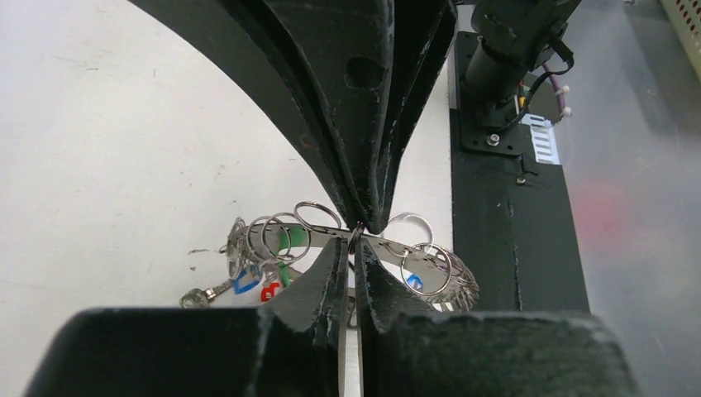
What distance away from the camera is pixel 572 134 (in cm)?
42.3

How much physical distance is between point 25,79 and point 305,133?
482mm

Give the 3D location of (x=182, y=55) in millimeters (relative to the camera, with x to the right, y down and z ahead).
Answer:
(-208, -177, 427)

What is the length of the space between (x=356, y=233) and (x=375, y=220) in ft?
0.04

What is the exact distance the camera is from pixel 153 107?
39.5 centimetres

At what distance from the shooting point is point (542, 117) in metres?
0.43

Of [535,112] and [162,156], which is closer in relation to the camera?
[162,156]

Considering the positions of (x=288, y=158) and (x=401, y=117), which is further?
(x=288, y=158)

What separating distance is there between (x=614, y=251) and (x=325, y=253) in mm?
361

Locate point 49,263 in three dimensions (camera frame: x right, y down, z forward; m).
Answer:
(-0.271, 0.054, 0.313)

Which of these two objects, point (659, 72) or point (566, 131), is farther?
point (659, 72)

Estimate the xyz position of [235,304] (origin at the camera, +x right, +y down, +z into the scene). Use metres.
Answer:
(-0.105, 0.089, 0.310)

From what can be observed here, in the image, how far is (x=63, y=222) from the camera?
0.33 m

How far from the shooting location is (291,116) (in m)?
0.09

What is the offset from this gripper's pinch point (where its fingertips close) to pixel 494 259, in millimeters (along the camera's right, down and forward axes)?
(135, 36, 195)

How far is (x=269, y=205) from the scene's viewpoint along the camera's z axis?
1.167 feet

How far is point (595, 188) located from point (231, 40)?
1.416 feet

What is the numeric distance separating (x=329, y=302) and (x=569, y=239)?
35.6cm

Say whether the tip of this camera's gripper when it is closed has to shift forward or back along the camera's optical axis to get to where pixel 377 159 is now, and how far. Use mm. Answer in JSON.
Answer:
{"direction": "back", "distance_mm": 47}

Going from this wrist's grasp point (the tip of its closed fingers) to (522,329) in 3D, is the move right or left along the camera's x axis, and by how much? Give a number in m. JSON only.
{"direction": "right", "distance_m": 0.017}

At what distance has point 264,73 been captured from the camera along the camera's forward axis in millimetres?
77

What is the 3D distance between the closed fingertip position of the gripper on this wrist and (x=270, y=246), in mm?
45

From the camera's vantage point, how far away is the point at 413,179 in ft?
1.25

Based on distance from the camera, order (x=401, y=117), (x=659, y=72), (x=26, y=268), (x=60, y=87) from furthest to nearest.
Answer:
(x=659, y=72)
(x=60, y=87)
(x=26, y=268)
(x=401, y=117)

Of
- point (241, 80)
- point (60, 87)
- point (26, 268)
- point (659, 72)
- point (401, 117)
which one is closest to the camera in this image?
point (241, 80)

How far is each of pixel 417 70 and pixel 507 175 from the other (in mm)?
323

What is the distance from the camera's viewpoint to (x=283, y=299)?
84 mm
